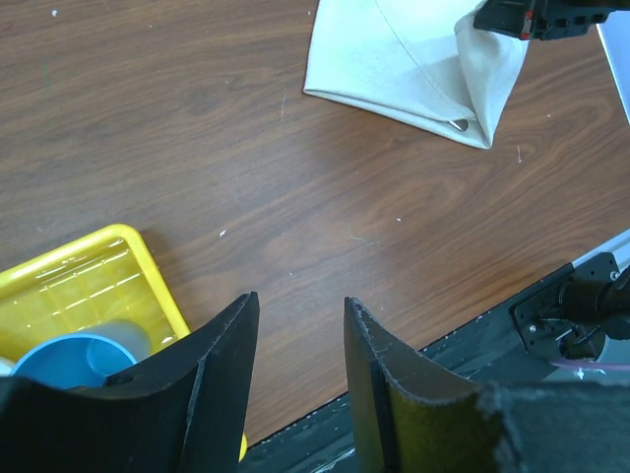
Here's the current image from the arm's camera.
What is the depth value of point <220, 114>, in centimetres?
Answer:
42.2 cm
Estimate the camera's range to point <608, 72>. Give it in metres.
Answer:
0.592 m
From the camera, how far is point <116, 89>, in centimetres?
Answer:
39.3 cm
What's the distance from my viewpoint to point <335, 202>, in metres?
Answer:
0.456 m
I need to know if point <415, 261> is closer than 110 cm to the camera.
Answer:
yes
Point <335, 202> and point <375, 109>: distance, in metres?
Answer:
0.126 m
